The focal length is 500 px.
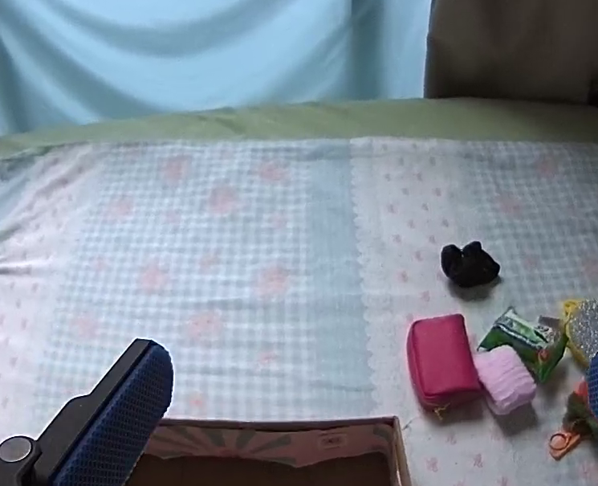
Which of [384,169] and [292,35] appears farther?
[292,35]

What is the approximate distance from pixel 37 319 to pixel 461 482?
0.586 meters

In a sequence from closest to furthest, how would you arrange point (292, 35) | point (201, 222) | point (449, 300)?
1. point (449, 300)
2. point (201, 222)
3. point (292, 35)

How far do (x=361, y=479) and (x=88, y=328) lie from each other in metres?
0.396

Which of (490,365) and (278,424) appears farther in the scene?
(490,365)

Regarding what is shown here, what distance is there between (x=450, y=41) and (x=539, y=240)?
408 mm

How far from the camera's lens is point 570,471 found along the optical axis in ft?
1.434

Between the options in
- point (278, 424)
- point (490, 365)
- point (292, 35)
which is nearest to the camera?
point (278, 424)

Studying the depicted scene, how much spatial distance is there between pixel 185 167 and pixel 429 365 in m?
0.500

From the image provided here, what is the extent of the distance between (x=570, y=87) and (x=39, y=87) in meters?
1.226

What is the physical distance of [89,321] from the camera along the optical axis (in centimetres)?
62.9

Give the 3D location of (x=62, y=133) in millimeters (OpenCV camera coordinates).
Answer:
(-479, -204, 892)

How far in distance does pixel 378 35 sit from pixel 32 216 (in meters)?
0.789

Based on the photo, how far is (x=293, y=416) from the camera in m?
0.530

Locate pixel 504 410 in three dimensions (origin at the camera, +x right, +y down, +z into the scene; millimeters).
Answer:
(210, 181, 471)

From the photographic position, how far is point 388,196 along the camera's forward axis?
2.344 feet

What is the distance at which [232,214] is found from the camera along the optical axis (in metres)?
0.724

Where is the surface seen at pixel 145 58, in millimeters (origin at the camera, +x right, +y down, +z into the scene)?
(-364, -410, 1043)

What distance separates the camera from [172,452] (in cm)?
48.4

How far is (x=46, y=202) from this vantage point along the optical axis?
779 mm

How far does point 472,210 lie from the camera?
0.684m

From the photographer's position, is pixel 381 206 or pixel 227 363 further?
pixel 381 206

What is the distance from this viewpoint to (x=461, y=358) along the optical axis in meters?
0.505
